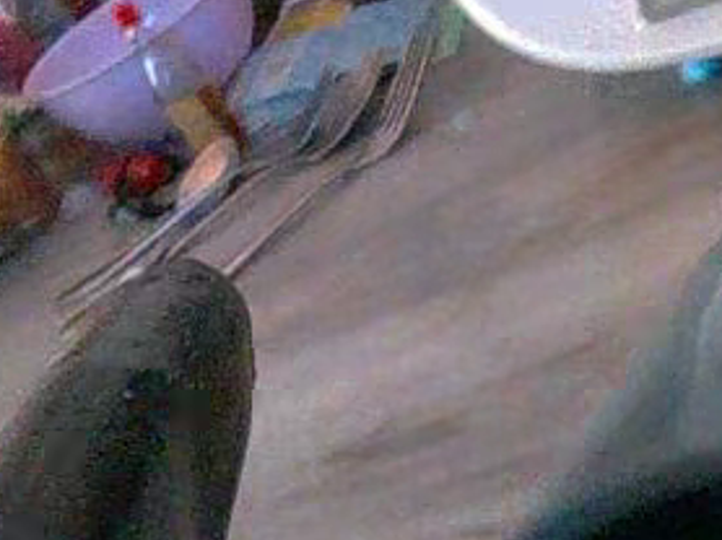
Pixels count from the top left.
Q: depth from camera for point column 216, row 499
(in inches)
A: 3.5 inches
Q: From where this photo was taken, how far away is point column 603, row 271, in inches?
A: 12.2 inches
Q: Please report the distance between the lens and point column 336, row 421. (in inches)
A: 12.7 inches
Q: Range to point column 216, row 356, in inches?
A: 3.5 inches
